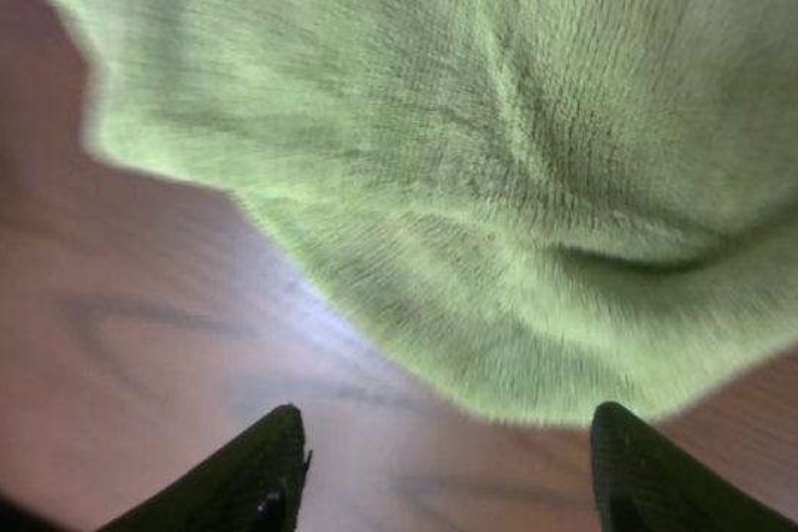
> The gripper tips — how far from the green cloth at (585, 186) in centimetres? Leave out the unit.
10.6
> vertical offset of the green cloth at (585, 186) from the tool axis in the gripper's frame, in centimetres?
2.7 up
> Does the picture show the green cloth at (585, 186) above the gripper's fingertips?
yes
